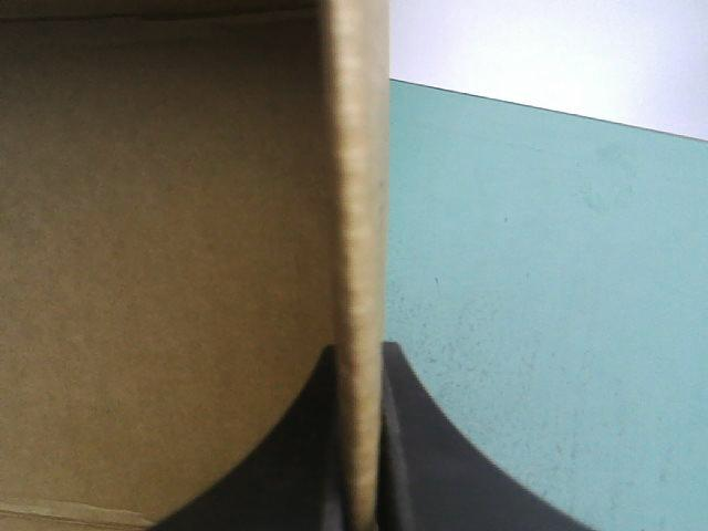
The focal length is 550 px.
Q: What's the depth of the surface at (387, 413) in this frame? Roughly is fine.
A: 4 in.
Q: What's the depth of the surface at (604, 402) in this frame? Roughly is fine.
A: 16 in.
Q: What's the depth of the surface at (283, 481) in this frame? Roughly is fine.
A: 3 in.
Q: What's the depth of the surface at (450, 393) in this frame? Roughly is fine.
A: 16 in.
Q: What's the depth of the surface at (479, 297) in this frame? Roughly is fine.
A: 18 in.
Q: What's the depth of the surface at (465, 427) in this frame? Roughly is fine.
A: 16 in.
